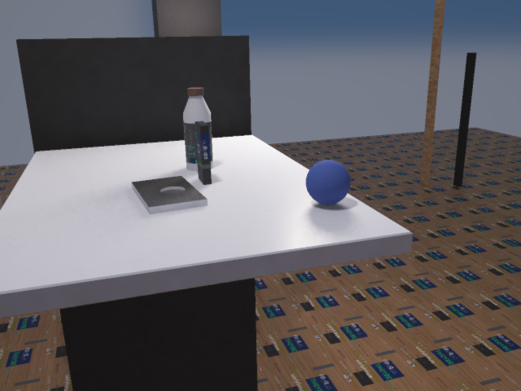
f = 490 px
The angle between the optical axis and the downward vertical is 72°.
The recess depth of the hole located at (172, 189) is 0.5 centimetres.
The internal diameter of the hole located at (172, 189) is 4.0 centimetres.
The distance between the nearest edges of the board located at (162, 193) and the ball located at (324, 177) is 15.0 centimetres.
